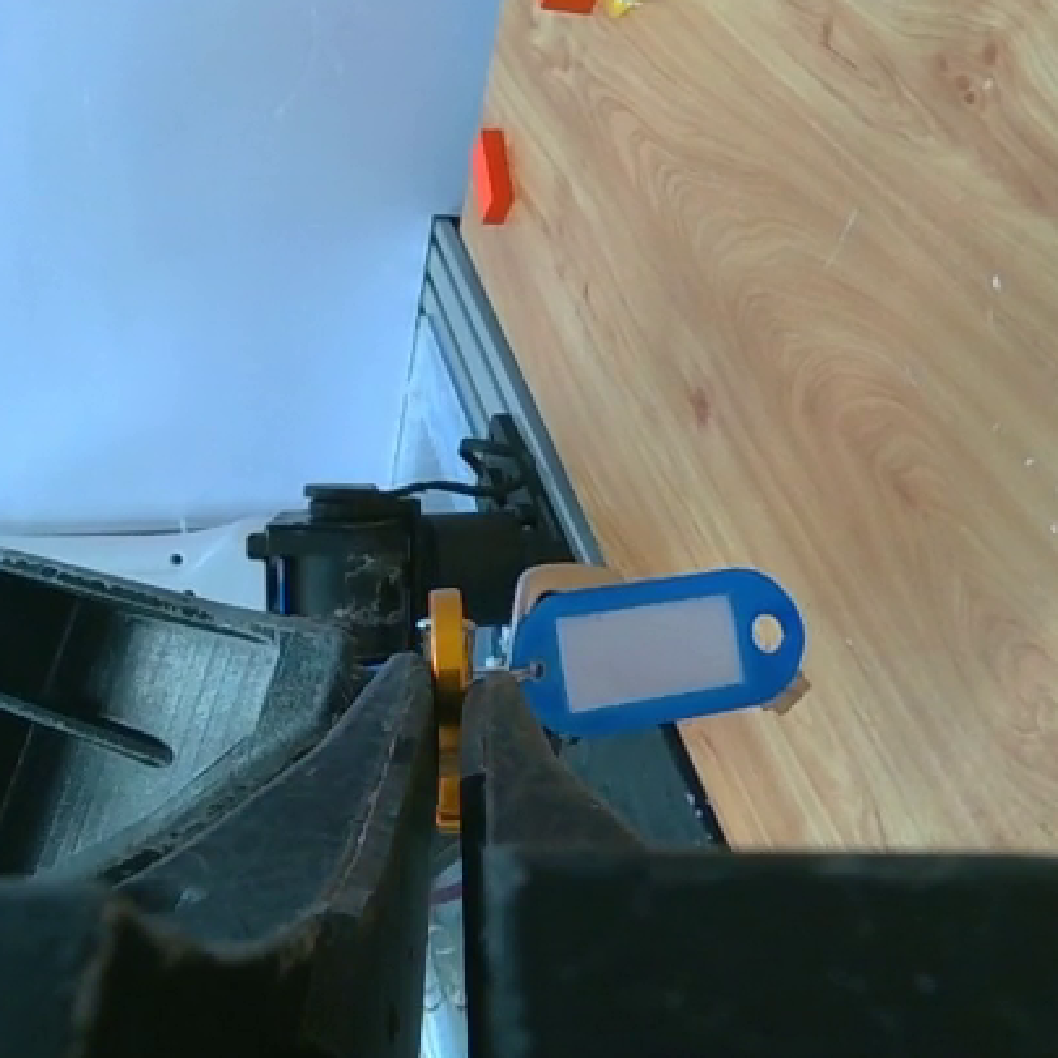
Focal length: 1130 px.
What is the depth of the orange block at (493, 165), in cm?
69.7
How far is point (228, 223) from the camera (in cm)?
76.2
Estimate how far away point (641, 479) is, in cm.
49.6
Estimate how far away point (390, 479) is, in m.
0.951
